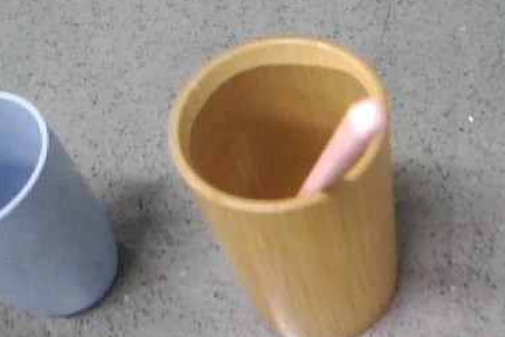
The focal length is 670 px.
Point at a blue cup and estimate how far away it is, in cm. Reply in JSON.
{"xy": [4, 214], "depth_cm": 26.9}
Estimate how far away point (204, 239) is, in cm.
38.0
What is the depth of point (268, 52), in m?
0.269
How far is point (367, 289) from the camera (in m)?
0.306
